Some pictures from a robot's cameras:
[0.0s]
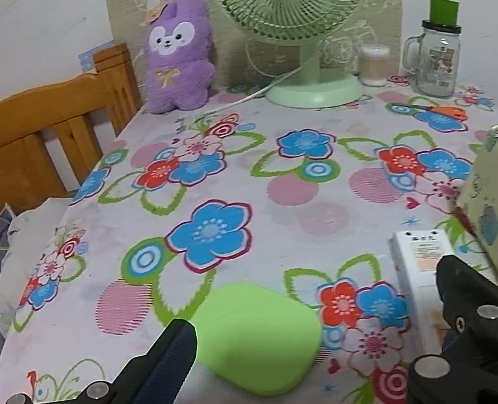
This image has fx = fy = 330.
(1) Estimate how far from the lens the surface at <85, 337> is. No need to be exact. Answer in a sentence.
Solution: From the viewpoint of this photo, the surface at <85, 337> is 232 mm away.
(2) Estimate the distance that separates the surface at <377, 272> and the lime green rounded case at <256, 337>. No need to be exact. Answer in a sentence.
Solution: In the real scene, the surface at <377, 272> and the lime green rounded case at <256, 337> are separated by 107 mm, point to point.
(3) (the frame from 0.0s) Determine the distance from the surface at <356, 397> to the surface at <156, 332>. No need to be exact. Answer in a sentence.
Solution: The distance of the surface at <356, 397> from the surface at <156, 332> is about 151 mm.
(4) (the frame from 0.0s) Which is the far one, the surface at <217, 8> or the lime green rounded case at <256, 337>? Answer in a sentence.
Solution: Of the surface at <217, 8> and the lime green rounded case at <256, 337>, the one farther from the camera is the surface at <217, 8>.
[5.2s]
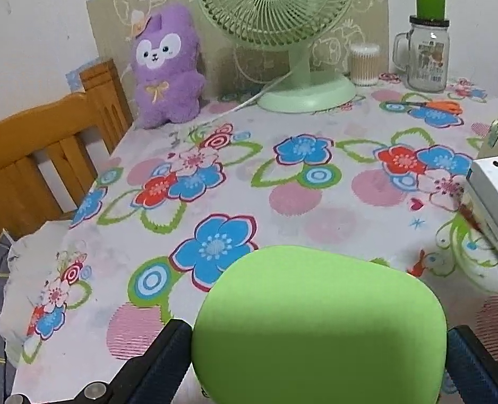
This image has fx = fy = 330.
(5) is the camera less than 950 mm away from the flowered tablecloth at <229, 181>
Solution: Yep
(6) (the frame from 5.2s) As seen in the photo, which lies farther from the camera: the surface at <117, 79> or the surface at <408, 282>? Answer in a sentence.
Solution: Given the surface at <117, 79> and the surface at <408, 282>, the farther one from the lens is the surface at <117, 79>.
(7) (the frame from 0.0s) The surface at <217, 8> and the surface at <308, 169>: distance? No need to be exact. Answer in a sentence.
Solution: The Euclidean distance from the surface at <217, 8> to the surface at <308, 169> measures 421 mm.
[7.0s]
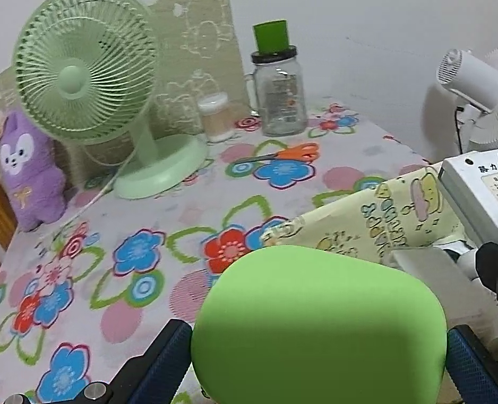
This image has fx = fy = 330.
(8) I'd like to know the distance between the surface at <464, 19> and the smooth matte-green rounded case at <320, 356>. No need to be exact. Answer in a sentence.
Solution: The direct distance between the surface at <464, 19> and the smooth matte-green rounded case at <320, 356> works out to 906 mm.
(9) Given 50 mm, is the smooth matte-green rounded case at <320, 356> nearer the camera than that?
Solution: Nope
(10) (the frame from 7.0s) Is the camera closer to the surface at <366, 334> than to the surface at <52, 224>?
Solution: Yep
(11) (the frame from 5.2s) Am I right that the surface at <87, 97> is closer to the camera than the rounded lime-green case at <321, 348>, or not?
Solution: Nope
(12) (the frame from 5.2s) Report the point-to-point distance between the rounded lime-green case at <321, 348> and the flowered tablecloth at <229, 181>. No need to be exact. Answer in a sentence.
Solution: The rounded lime-green case at <321, 348> and the flowered tablecloth at <229, 181> are 298 mm apart.
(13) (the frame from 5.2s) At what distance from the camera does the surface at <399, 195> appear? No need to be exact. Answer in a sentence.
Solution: Along the camera's viewing axis, the surface at <399, 195> is 301 mm out.
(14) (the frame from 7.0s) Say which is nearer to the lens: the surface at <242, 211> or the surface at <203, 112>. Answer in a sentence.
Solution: Looking at the surface at <242, 211> and the surface at <203, 112>, the camera sits closer to the surface at <242, 211>.
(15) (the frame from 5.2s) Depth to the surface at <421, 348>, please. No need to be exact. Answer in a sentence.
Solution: Along the camera's viewing axis, the surface at <421, 348> is 88 mm out.
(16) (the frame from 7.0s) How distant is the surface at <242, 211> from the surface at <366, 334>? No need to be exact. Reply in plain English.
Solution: Straight-line distance, the surface at <366, 334> to the surface at <242, 211>: 302 mm.
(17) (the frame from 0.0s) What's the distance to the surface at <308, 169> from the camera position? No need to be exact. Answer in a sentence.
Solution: From where the picture was taken, the surface at <308, 169> is about 361 mm away.
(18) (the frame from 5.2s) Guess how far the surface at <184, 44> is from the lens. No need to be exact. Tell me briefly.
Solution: The surface at <184, 44> is at a depth of 525 mm.
